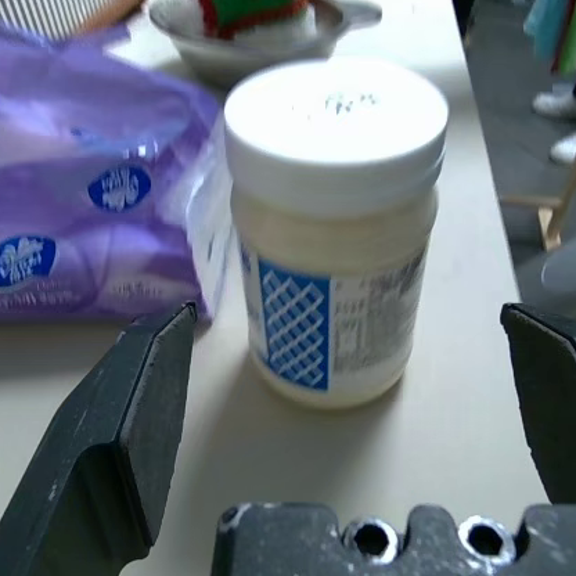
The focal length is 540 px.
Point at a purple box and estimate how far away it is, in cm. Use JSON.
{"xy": [43, 220], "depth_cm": 17.5}
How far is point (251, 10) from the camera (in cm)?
33.9
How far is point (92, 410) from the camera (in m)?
0.071
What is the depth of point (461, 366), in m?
0.182
